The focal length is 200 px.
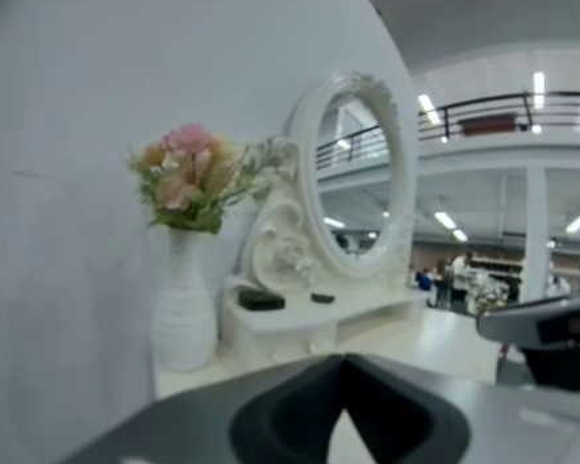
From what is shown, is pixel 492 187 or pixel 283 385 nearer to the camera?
pixel 283 385

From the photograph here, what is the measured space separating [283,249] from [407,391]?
1.157 feet

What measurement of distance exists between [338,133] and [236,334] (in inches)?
167.97

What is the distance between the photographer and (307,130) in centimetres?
42.4

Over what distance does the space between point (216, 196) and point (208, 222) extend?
49 mm

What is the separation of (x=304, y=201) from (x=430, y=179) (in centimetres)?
310.6

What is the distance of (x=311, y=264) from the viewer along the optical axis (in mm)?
447

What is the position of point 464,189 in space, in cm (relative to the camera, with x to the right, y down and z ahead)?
(277.8, -79.5, 244.2)

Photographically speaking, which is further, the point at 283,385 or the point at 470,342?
the point at 470,342

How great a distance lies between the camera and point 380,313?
582mm

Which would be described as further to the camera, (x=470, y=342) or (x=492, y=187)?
(x=492, y=187)

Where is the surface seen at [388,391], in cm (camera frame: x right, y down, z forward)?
(3.4, 5.9, 5.3)

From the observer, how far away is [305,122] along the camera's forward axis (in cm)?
42.3

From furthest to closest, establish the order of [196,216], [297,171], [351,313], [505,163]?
[505,163] > [297,171] > [351,313] > [196,216]

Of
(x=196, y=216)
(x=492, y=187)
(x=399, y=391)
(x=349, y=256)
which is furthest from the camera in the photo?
(x=492, y=187)

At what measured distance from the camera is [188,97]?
1.108 ft

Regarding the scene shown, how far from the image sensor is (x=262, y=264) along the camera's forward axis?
0.381 metres

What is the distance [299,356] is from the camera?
0.277 metres

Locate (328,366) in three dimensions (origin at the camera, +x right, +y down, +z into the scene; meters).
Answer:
(0.016, 0.067, 0.084)

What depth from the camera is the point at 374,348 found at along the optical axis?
357 mm

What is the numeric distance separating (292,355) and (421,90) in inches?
192.63

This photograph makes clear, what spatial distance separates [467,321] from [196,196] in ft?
2.980

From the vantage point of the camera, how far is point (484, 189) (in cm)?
217.3
